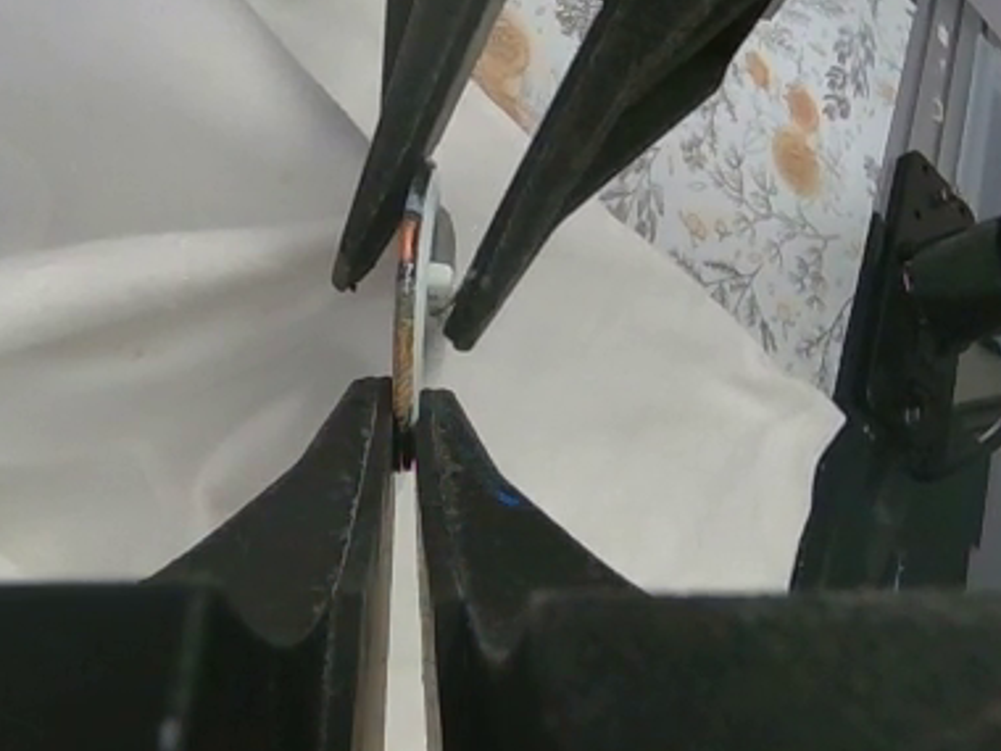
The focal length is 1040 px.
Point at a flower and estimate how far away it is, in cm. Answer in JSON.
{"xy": [794, 154], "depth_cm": 56.4}
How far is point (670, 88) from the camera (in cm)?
17.4
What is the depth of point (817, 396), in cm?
49.4
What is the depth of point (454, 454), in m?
0.11
